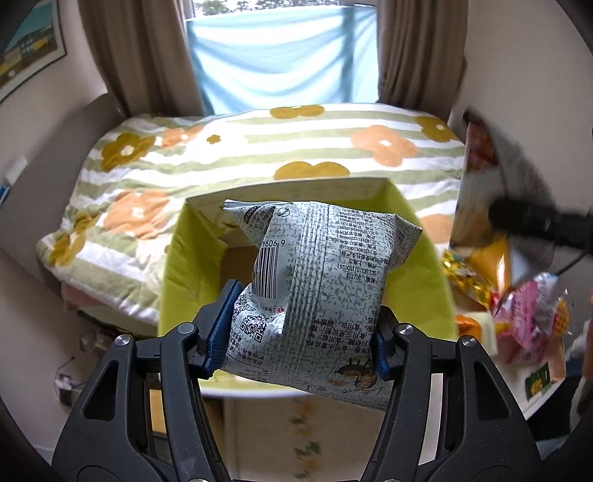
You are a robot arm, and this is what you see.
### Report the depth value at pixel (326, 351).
3.1in

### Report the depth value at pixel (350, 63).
39.5in

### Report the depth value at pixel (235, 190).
12.2in

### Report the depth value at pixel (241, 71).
40.2in

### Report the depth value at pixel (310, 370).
3.1in

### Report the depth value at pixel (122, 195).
26.9in

